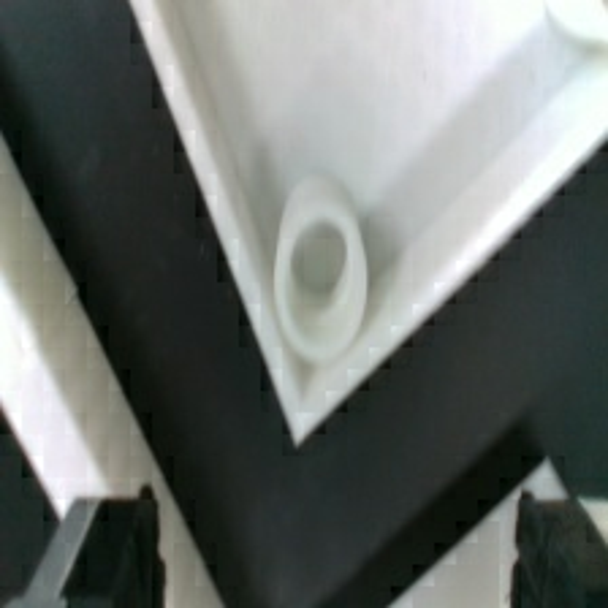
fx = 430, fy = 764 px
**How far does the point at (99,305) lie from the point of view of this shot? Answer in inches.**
~7.1 inches

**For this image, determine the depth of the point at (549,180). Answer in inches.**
~5.6 inches

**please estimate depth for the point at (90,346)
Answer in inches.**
~7.0 inches

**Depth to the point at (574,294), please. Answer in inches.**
~7.2 inches

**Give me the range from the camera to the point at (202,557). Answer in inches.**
~8.0 inches

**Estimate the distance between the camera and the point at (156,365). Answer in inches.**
~7.3 inches

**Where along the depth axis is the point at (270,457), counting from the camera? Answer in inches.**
~7.7 inches

